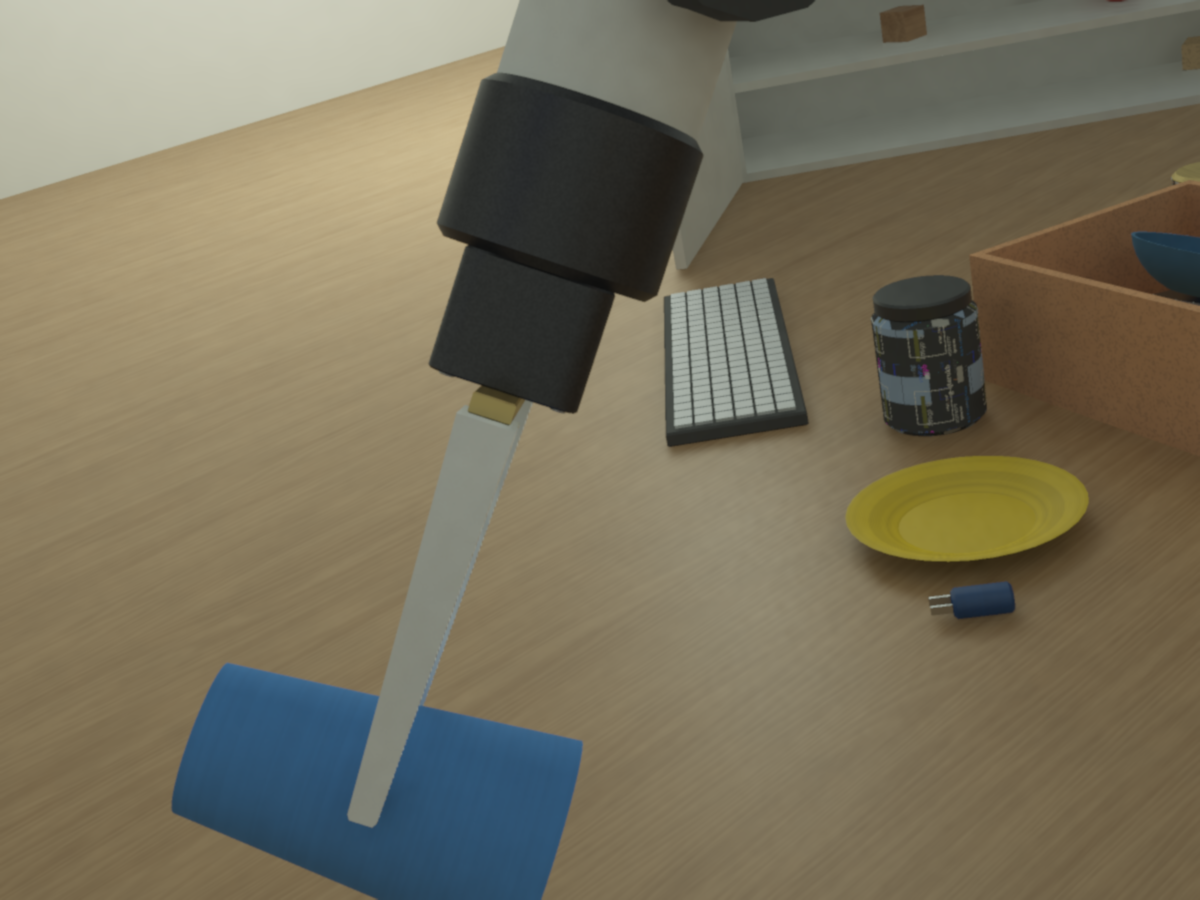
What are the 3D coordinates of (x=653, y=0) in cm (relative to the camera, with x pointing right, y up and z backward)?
(1.5, 12.2, -42.4)

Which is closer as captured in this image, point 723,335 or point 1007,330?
point 1007,330

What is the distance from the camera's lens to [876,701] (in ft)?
3.208

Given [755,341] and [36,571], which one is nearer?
[36,571]

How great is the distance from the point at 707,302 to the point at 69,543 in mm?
729

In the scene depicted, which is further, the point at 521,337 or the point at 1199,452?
the point at 1199,452

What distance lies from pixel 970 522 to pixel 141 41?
3027 mm

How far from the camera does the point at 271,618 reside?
125.0 centimetres

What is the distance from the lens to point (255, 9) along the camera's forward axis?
3855 millimetres

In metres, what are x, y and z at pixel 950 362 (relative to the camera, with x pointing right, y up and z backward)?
(0.294, 0.073, -1.308)

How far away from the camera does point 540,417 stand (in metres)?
1.562

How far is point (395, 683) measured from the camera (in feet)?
1.407

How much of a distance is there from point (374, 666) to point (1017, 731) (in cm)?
46.9

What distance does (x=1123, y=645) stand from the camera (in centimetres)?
98.4

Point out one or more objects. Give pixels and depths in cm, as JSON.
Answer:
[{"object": "jar", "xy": [928, 355], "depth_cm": 130.4}, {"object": "cup", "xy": [434, 814], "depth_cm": 45.1}]

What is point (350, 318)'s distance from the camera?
2.037 meters

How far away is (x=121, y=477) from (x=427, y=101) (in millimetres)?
2219

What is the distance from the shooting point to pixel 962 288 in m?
1.312
